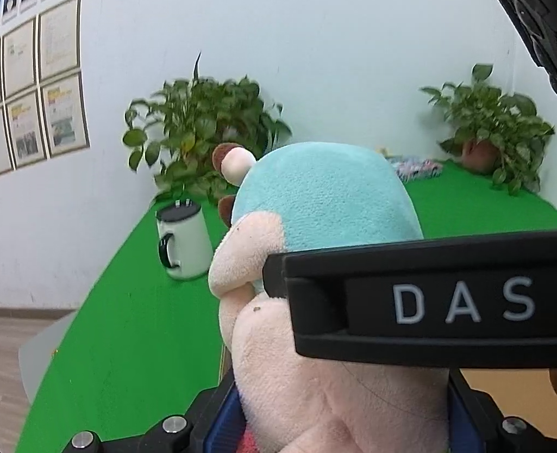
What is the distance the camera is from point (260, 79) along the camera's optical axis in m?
1.124

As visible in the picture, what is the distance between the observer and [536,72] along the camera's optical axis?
82.1 centimetres

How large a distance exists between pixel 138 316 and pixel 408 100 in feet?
3.705

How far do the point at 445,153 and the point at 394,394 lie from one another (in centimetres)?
131.7

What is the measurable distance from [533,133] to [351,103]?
2.108 ft

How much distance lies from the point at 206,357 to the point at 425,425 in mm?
342

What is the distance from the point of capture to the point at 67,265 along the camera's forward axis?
4.782ft

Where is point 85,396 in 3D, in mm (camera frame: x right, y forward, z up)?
(-250, 325, -192)

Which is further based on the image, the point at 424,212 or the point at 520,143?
the point at 520,143

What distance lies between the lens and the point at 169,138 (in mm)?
901

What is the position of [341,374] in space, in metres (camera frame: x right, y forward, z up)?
(0.017, 0.085, -0.041)

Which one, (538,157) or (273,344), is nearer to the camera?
(273,344)

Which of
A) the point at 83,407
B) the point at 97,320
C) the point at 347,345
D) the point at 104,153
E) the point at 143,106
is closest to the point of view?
the point at 347,345

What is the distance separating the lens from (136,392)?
332 millimetres

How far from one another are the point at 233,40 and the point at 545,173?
45.75 inches

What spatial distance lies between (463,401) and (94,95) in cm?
145.9

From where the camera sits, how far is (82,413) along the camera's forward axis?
302 mm

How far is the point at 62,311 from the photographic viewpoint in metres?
1.539

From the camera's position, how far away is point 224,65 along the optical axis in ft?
3.620

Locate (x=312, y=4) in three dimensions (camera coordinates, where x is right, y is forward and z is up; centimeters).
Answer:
(7.4, 99.5, 79.1)

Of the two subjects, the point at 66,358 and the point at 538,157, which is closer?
the point at 66,358

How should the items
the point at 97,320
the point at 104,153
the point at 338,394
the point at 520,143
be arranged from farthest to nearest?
the point at 104,153
the point at 520,143
the point at 97,320
the point at 338,394

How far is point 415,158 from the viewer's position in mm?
991
